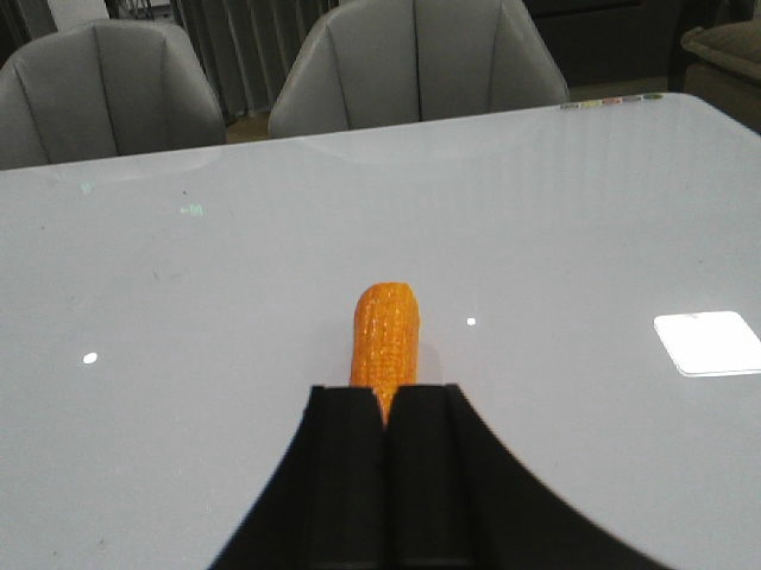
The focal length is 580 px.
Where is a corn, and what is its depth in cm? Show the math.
Location: (387, 320)
Edges: (354, 349), (416, 353)
Size in the image = √((416 - 354)² + (353 - 349)²) = 62 px
Physical size ≈ 3.7 cm
Depth = focal length · physical size / size in the image = 580 · 3.7 / 62 = 34.6 cm
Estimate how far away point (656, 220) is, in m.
0.520
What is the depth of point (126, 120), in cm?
115.2
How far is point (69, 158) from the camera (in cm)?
115.4
